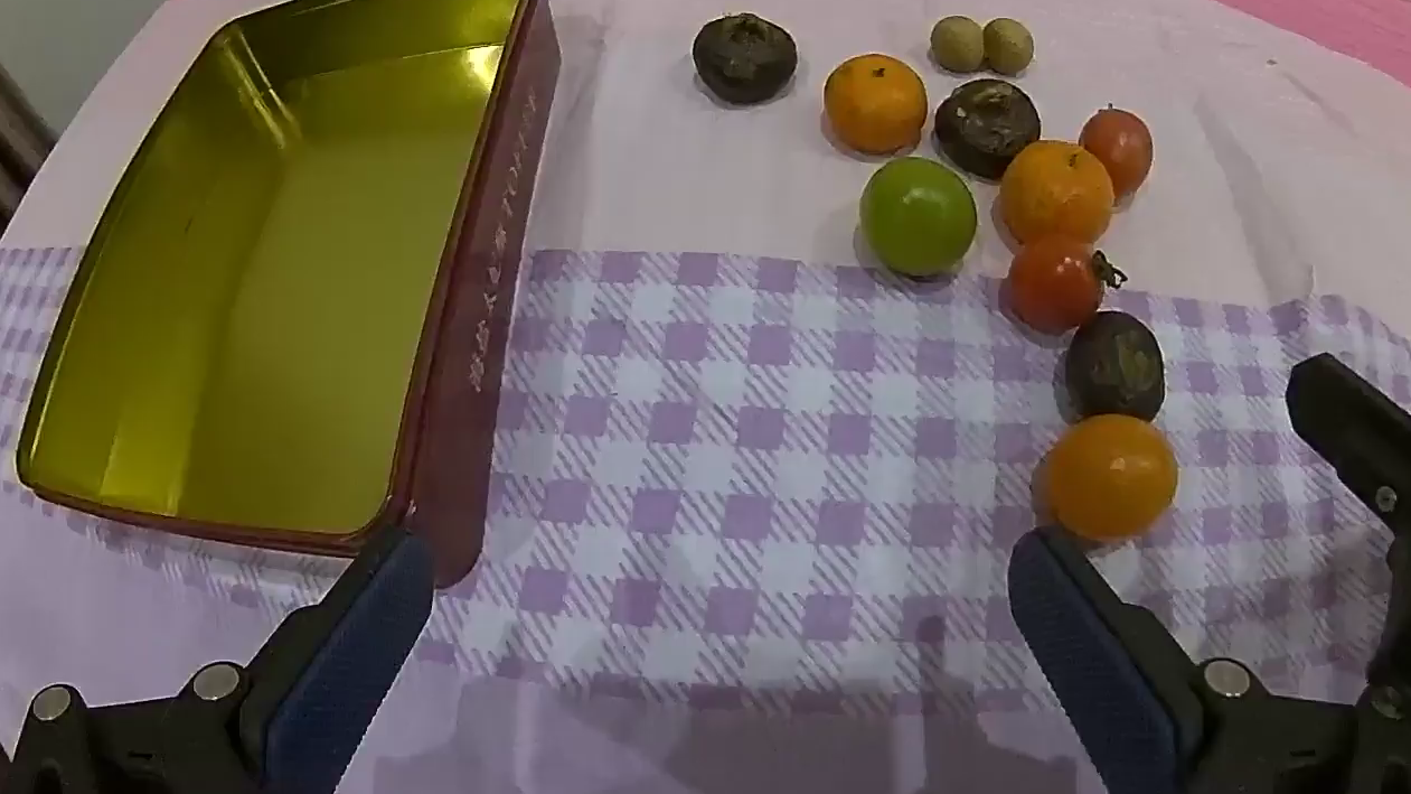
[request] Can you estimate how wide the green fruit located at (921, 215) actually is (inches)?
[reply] 1.5 in
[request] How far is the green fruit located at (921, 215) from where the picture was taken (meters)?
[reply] 0.208 m
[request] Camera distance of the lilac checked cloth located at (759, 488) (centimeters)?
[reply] 18.9 cm
